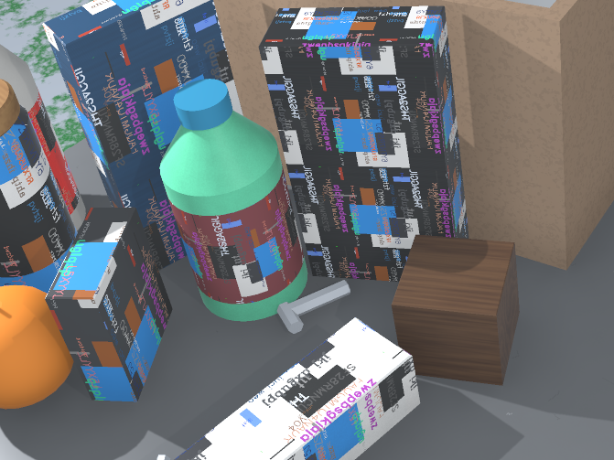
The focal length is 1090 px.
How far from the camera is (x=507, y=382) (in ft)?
1.924

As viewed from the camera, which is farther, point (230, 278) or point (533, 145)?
point (230, 278)

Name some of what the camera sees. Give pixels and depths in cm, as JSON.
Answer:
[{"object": "box", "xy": [137, 84], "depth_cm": 62.5}, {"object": "bottle", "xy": [231, 207], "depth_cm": 59.7}, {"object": "cube", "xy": [457, 307], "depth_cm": 55.8}, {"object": "hex key", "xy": [310, 304], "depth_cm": 64.8}]

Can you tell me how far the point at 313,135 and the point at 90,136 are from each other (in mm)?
144

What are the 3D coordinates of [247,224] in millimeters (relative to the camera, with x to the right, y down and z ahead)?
(-33, -3, 608)

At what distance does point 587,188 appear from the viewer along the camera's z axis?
2.077 feet

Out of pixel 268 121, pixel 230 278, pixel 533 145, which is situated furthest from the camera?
pixel 268 121

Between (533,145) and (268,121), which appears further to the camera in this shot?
(268,121)

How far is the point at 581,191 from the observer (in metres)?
0.625

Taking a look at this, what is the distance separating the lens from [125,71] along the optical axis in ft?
2.022

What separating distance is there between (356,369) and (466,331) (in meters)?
0.061

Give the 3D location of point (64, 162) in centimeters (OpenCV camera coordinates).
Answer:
(-16.3, -4.6, 73.1)

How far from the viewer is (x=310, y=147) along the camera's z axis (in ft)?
1.979

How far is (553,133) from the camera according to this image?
1.900 feet

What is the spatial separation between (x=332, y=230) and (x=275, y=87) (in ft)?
0.341

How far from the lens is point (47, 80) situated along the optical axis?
2.689 m

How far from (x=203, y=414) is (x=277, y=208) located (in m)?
0.123

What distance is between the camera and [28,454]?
60.7 centimetres
